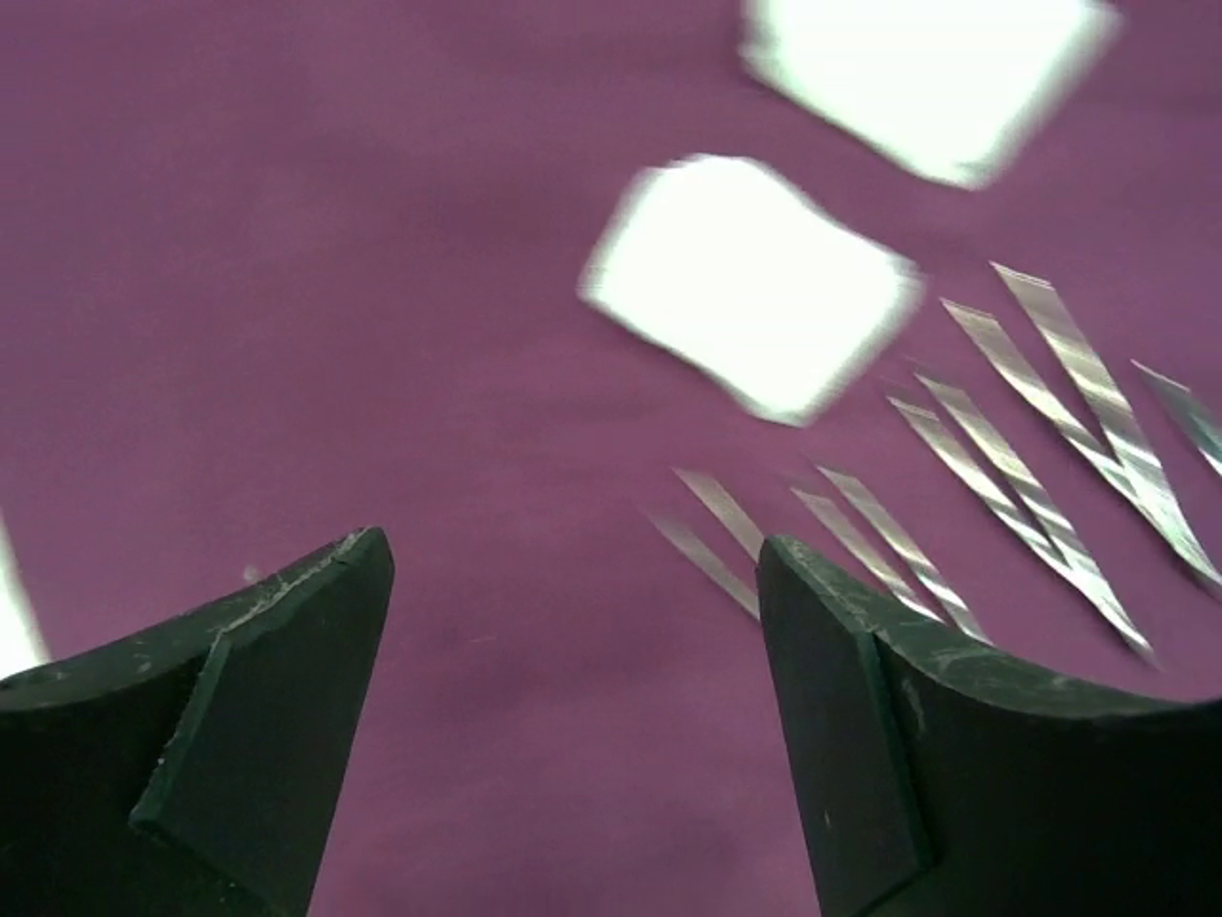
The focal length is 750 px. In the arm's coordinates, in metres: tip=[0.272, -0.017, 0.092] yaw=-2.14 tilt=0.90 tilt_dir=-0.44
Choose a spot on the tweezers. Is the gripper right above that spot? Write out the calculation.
Tweezers: pixel (1131, 467)
Spot straight below the gripper: (620, 524)
Error right in the image ≈ 0.141 m
Error up in the image ≈ 0.018 m
Image right, in the arm's axes = (cos(yaw), sin(yaw)) = (cos(-2.14), sin(-2.14)) = (-0.539, -0.842)
Image up, in the arm's axes = (-sin(yaw), cos(yaw)) = (0.842, -0.539)
Move = error right × image right + error up × image up = 0.141 × (-0.539, -0.842) + 0.018 × (0.842, -0.539) = (-0.061, -0.128) m
Target = tip + move = (0.272, -0.017) + (-0.061, -0.128) = (0.211, -0.145) m
Length of the move = √((-0.061)² + (-0.128)²) = 0.142 m
Lined up (within 0.02 m)? 0.142 ≥ 0.02, so no
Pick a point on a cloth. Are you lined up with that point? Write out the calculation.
Cloth: pixel (302, 228)
Spot straight below the gripper: (620, 524)
Error right in the image ≈ -0.102 m
Error up in the image ≈ 0.093 m
Image right, in the arm's axes = (cos(yaw), sin(yaw)) = (cos(-2.14), sin(-2.14)) = (-0.539, -0.842)
Image up, in the arm's axes = (-sin(yaw), cos(yaw)) = (0.842, -0.539)
Move = error right × image right + error up × image up = -0.102 × (-0.539, -0.842) + 0.093 × (0.842, -0.539) = (0.133, 0.036) m
Target = tip + move = (0.272, -0.017) + (0.133, 0.036) = (0.405, 0.019) m
Length of the move = √(0.133² + 0.036²) = 0.138 m
Lined up (within 0.02 m)? 0.138 ≥ 0.02, so no
